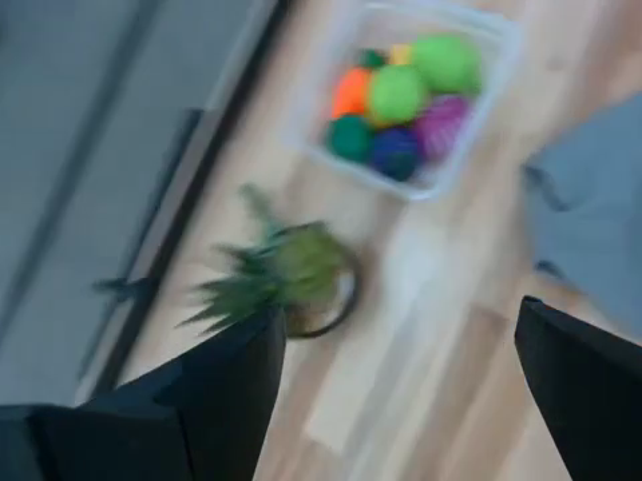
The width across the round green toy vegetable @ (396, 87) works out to 5.1 cm.
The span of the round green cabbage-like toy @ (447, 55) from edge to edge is 6.2 cm.
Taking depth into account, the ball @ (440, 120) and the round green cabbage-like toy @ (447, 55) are 5.7 cm apart.
